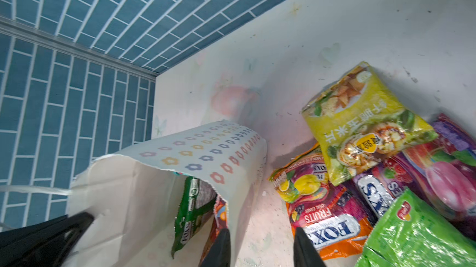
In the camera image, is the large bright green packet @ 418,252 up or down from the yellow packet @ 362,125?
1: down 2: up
1: down

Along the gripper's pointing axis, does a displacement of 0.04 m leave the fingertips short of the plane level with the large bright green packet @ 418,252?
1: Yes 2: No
1: Yes

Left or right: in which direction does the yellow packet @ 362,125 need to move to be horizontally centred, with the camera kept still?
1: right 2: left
2: left

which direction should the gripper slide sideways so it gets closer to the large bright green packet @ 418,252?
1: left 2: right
2: right

